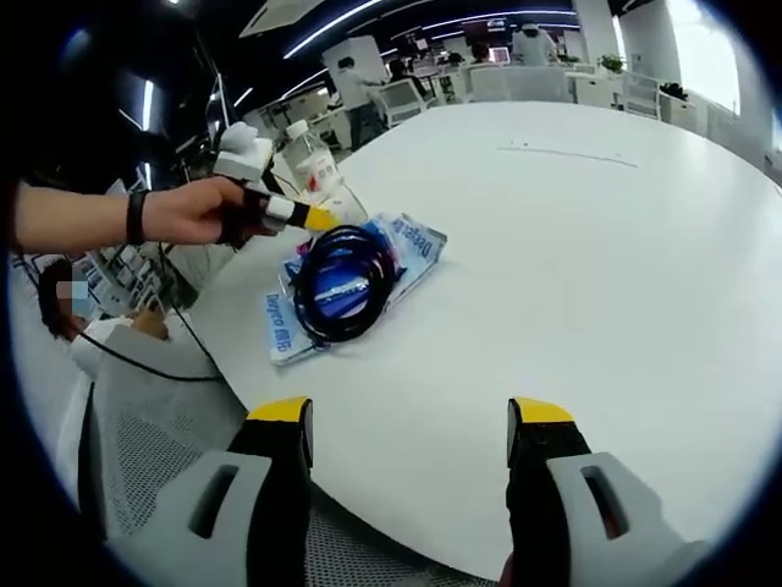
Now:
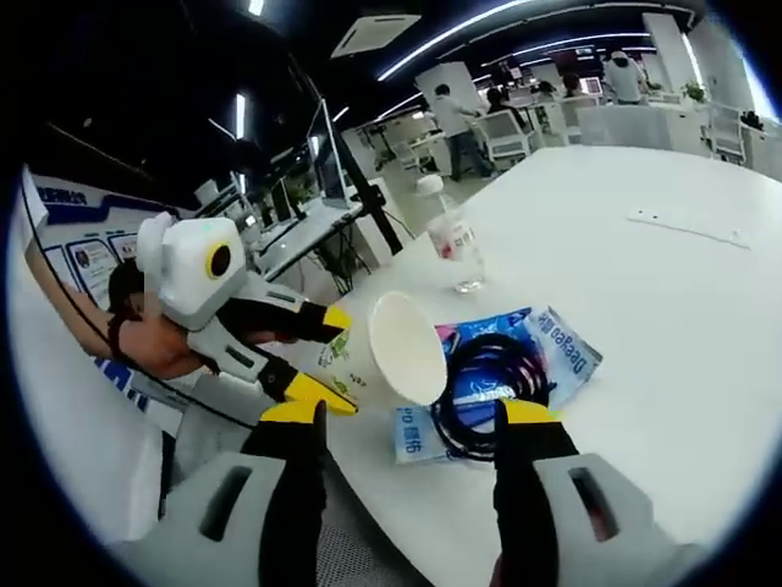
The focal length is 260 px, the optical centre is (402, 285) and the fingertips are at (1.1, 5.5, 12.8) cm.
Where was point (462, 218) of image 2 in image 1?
[328, 155]
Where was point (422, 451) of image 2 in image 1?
[291, 348]
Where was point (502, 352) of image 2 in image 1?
[356, 247]
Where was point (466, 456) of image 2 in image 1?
[329, 344]
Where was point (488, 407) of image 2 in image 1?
[346, 296]
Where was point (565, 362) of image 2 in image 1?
[413, 250]
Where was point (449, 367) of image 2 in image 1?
[308, 267]
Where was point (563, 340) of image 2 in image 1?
[412, 233]
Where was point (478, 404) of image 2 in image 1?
[336, 296]
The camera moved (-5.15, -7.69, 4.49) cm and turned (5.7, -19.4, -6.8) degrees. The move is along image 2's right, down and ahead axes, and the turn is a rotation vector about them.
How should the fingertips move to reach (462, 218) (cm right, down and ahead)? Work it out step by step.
Same point in image 1: (328, 155)
Lens distortion: too large to triangulate
Depth by eye: about 32.7 cm
Right of the camera: about 7.9 cm
Down from the camera: about -8.9 cm
Offset = (right, down, depth) - fingertips = (7.9, -8.9, 32.7) - (1.1, 5.5, 12.8) = (6.8, -14.4, 19.9) cm
Between the fingers? no
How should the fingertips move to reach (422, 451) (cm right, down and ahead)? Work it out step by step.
Same point in image 1: (291, 348)
Lens distortion: too large to triangulate
Depth by eye: about 20.5 cm
Right of the camera: about 1.9 cm
Down from the camera: about 15.4 cm
Offset = (right, down, depth) - fingertips = (1.9, 15.4, 20.5) - (1.1, 5.5, 12.8) = (0.8, 9.9, 7.7) cm
Between the fingers? no
